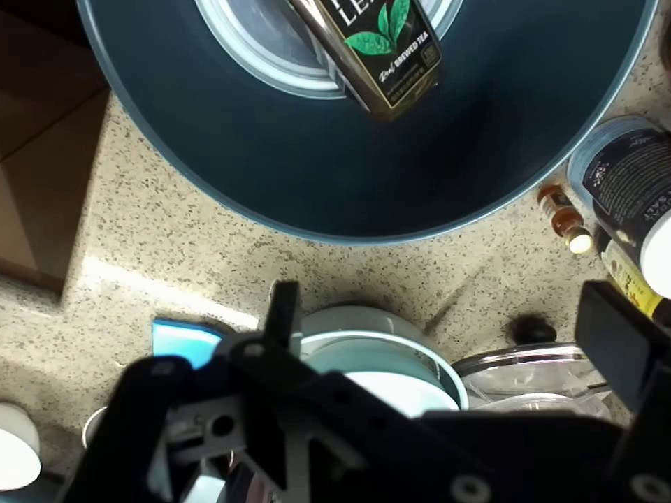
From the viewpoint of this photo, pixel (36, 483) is 66.6 cm away.
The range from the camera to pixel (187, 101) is 33.0 cm.
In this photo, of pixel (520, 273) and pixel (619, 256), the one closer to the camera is pixel (619, 256).
